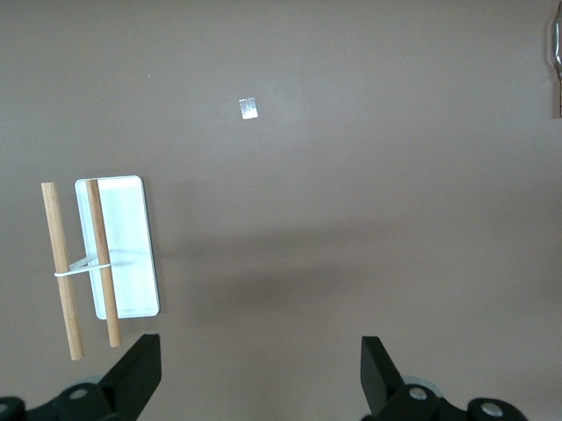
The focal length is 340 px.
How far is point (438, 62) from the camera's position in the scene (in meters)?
0.540

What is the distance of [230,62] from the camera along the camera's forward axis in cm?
53.2

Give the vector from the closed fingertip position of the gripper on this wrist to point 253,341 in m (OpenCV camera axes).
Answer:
(-0.044, 0.162, 0.433)

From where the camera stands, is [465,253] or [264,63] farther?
[465,253]

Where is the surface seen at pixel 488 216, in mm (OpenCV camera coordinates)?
(350, 3, 577)

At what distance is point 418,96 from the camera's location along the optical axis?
0.547 metres

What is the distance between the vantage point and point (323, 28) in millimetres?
529

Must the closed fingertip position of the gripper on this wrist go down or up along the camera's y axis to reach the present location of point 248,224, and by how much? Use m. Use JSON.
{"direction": "up", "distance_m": 0.045}

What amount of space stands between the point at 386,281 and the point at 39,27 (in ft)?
2.254

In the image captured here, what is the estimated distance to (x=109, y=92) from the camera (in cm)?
53.3

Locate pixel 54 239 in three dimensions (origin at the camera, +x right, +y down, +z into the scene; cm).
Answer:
(-29.5, 3.3, 43.3)

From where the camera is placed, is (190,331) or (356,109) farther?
(190,331)

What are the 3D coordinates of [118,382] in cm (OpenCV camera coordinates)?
(-5.6, 5.7, 11.4)

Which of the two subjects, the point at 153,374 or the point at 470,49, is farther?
the point at 470,49

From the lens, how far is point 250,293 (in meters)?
0.585

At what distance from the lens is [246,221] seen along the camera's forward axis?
1.861 ft

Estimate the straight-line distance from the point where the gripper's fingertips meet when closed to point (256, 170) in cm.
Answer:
41.6

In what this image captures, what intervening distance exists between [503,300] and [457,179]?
0.776ft

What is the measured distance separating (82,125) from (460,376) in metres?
0.784

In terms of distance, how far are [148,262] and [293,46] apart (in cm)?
42.2

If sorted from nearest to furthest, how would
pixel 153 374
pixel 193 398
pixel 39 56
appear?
pixel 153 374 < pixel 39 56 < pixel 193 398

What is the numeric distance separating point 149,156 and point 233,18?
252 mm

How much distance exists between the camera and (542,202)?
0.576m

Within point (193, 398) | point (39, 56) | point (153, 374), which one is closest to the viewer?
point (153, 374)

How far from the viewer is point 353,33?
1.742 feet

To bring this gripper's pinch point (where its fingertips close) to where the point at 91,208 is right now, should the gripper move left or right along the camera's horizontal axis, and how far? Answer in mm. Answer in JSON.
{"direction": "left", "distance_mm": 253}

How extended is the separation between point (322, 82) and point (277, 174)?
163 mm
